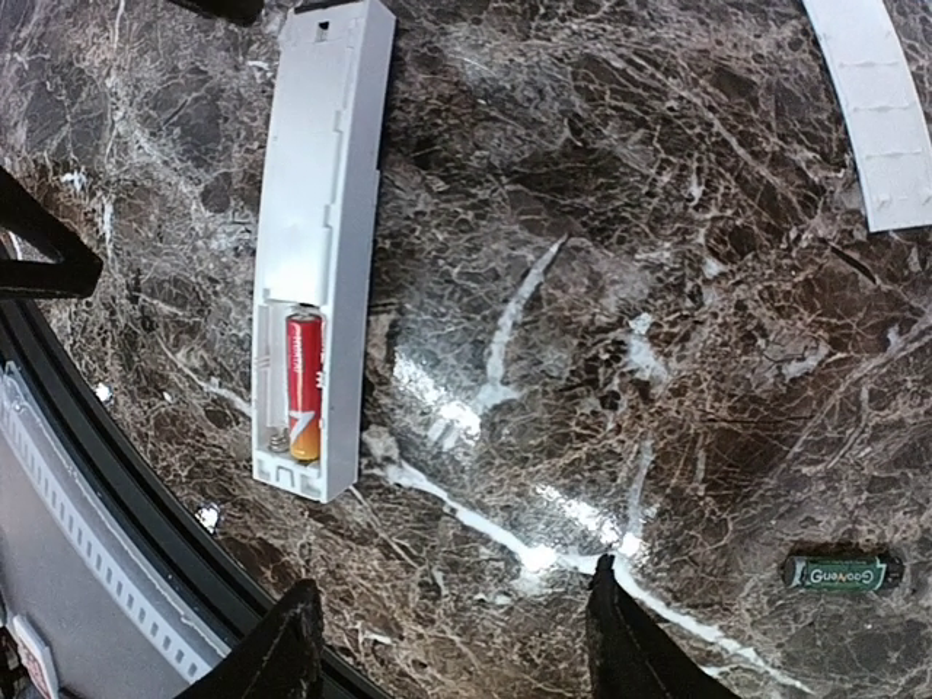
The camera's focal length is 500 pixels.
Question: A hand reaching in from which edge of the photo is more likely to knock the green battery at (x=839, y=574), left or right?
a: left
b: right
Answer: b

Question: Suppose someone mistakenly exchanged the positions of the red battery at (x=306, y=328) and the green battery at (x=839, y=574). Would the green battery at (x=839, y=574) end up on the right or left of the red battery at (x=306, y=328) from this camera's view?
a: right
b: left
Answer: b

